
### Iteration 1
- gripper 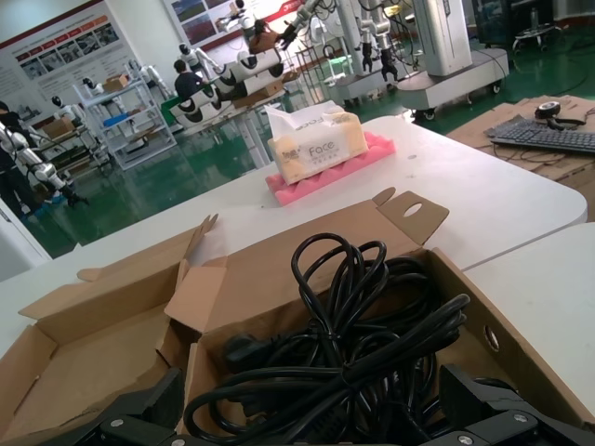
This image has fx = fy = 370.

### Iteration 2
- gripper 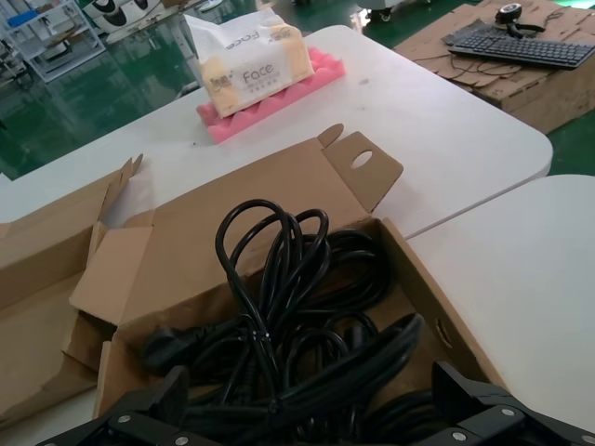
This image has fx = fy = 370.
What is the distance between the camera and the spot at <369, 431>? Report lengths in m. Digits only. 0.21
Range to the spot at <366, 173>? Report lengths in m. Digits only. 0.33
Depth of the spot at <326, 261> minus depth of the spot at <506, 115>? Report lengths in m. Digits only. -0.13
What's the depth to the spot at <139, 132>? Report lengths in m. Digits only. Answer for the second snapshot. 0.70
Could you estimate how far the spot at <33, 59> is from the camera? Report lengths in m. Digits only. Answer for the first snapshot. 5.69
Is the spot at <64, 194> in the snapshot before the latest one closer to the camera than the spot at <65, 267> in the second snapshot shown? no
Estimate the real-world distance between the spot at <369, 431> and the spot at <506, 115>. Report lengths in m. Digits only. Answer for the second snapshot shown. 0.35
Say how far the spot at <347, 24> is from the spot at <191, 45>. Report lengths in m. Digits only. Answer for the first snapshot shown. 3.85
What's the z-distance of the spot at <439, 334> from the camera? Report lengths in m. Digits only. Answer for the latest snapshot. 0.24
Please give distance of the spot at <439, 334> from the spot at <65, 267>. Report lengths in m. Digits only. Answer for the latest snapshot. 0.43
